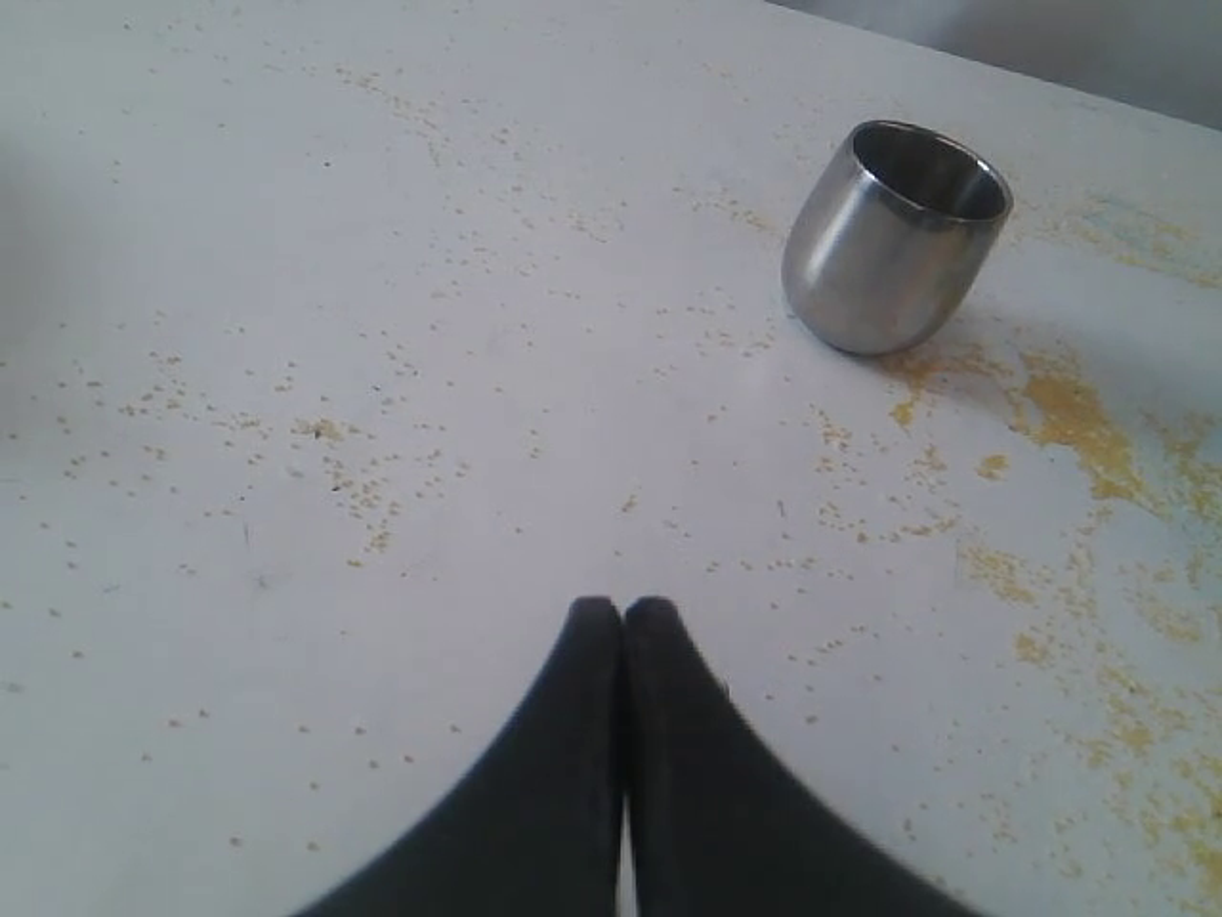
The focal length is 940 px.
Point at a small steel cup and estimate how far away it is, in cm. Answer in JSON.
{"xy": [898, 228], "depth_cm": 33.5}
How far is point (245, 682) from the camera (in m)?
0.225
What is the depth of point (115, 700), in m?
0.215
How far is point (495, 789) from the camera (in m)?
0.075
